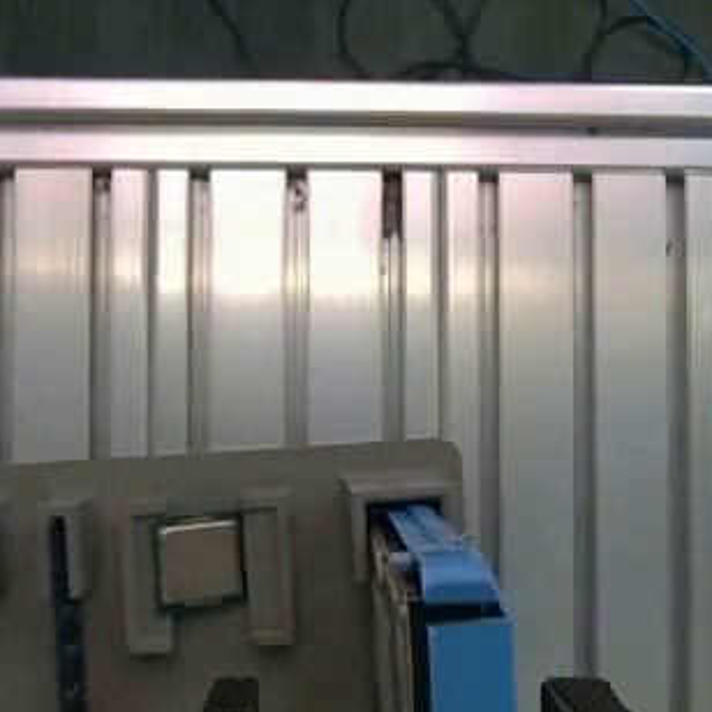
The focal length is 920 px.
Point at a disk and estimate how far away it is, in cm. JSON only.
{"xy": [442, 650], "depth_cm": 21.7}
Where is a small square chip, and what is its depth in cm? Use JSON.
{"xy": [195, 555], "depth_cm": 35.6}
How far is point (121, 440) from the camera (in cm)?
37.4
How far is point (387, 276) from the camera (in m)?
0.387
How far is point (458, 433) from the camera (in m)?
0.379
